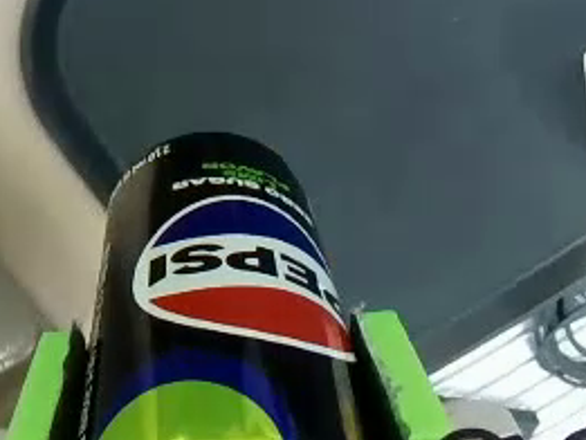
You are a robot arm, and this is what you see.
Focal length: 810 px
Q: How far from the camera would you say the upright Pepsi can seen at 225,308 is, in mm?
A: roughly 134mm
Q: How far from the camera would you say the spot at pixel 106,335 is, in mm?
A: roughly 138mm
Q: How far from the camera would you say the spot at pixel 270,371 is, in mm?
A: roughly 121mm
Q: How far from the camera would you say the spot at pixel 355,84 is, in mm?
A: roughly 336mm
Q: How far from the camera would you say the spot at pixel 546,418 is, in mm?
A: roughly 678mm
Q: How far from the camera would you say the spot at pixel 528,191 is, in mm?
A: roughly 378mm
